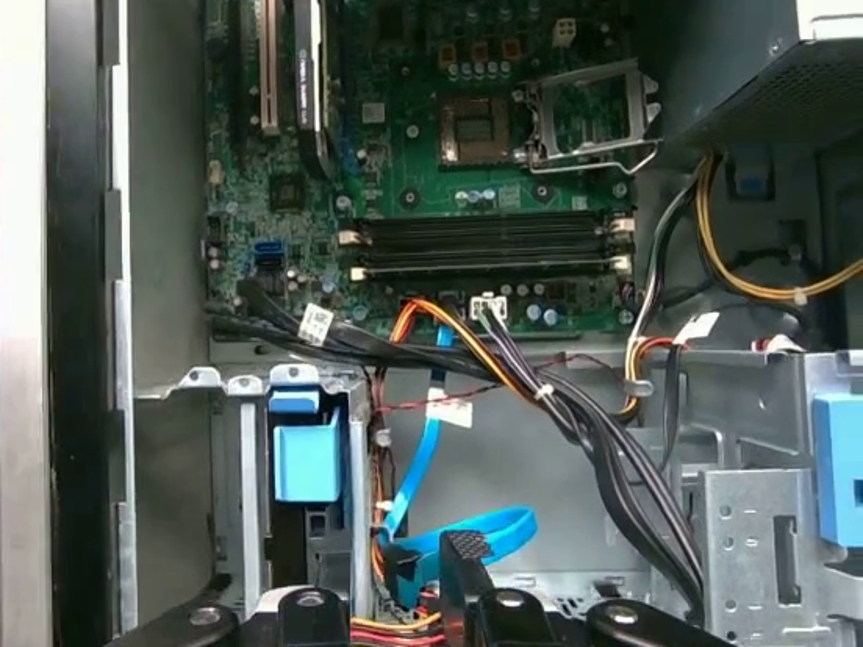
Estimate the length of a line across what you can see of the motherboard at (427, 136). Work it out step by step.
Real span ≈ 24.3 cm
Opposite edges: (208, 136), (643, 136)
Span in pixels = 643 - 208 = 435 px
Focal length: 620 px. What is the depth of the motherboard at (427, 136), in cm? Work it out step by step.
Distance from the camera = focal length · real span / span in pixels = 620 · 24.3 / 435 = 34.6 cm
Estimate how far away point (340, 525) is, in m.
0.23
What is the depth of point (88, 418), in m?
0.21
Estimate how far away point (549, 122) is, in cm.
34.7
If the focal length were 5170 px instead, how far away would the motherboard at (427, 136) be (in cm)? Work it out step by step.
Distance from the camera = focal length · real span / span in pixels = 5170 · 24.3 / 435 = 288.8 cm
